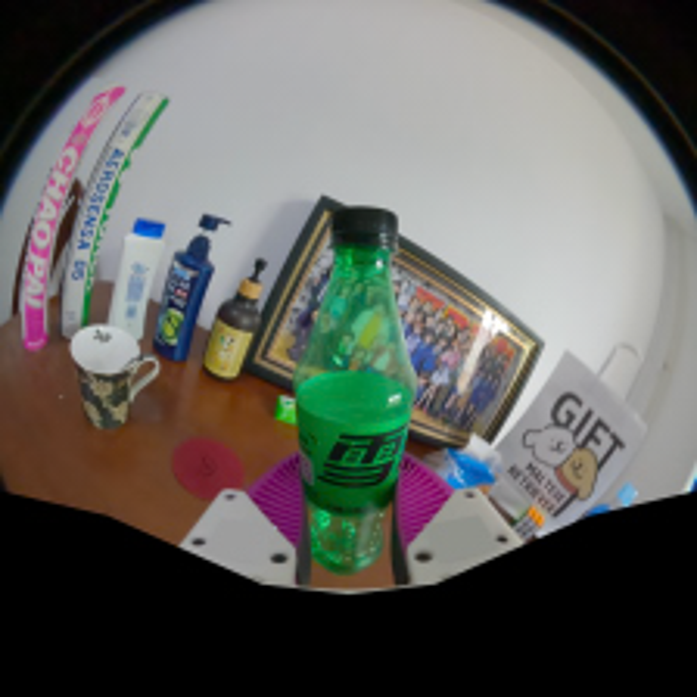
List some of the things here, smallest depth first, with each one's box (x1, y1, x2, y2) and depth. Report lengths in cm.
1. red round coaster: [171, 439, 243, 501]; 25.9 cm
2. white bottle: [109, 218, 165, 339]; 29.7 cm
3. blue pump bottle: [152, 215, 230, 361]; 34.1 cm
4. brown pump bottle: [202, 258, 268, 380]; 38.7 cm
5. blue plastic packet: [445, 448, 495, 489]; 41.9 cm
6. small green box: [274, 395, 296, 426]; 42.6 cm
7. framed group photo: [246, 196, 541, 448]; 55.6 cm

